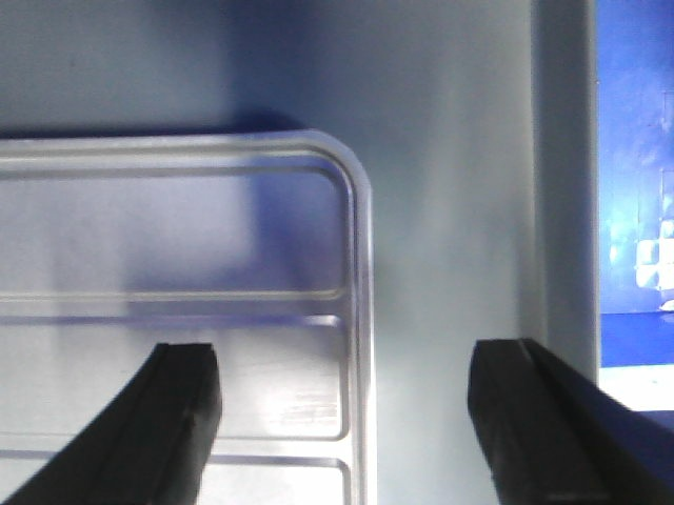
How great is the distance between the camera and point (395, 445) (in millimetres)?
158

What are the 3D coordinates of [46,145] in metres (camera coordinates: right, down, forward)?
(-0.080, -0.025, 0.143)

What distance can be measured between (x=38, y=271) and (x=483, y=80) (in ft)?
0.451

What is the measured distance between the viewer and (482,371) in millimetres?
102

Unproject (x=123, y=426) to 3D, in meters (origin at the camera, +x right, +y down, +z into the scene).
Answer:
(-0.034, 0.030, 0.083)

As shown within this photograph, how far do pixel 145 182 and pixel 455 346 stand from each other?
0.331 feet

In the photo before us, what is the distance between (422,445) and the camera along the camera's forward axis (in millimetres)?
158

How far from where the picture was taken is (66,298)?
0.151m

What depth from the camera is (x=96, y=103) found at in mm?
148

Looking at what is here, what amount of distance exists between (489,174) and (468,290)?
0.034 m

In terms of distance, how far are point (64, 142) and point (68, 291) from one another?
0.140 ft

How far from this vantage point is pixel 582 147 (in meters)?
0.140

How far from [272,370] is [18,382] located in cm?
7.6

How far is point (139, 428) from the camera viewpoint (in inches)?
3.25

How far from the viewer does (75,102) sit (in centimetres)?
14.8

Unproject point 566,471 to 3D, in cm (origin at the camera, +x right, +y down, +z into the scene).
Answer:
(3.2, 3.3, 7.2)

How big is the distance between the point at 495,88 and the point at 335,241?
0.061 m

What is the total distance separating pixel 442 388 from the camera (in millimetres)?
156
